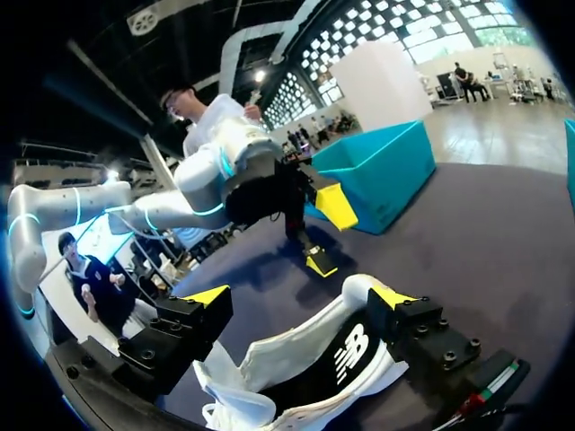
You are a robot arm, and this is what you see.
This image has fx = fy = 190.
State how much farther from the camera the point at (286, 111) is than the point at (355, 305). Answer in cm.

about 661.9 centimeters

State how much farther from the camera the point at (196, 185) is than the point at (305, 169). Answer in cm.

about 11.3 centimeters

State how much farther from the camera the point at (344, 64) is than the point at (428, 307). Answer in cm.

about 416.3 centimeters

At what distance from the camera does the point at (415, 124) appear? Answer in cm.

about 34.4 centimeters

